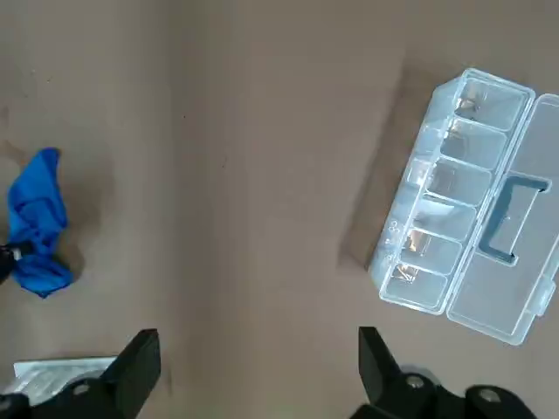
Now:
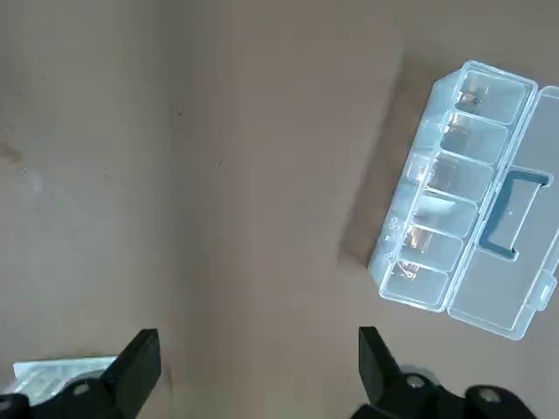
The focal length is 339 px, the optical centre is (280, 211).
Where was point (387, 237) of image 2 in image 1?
[387, 241]
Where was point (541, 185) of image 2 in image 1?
[540, 191]
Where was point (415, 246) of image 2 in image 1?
[414, 249]
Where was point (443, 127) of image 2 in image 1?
[442, 132]
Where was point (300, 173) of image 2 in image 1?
[301, 176]
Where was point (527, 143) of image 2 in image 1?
[526, 149]
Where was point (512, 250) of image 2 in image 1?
[511, 254]
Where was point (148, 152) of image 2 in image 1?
[152, 154]
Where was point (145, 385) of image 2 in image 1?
on the gripper
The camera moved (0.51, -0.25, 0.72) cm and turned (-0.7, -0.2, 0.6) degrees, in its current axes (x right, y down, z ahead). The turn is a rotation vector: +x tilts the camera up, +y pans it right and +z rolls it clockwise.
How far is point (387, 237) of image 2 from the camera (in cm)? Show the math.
Match in image 1: (387, 241)
Lens distortion: small
Corrected for the turn = (387, 241) rotated by (0.7, 0.2, -0.6) degrees = (388, 236)
Disparity in x = 388 - 387 = 1 px, too small to triangulate
Estimated depth ≈ 56.0 cm
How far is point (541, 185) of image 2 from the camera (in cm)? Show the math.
Match in image 1: (540, 191)
Lens distortion: small
Corrected for the turn = (540, 191) rotated by (0.7, 0.2, -0.6) degrees = (542, 184)
Disparity in x = 542 - 541 = 1 px, too small to triangulate
Estimated depth ≈ 47.4 cm
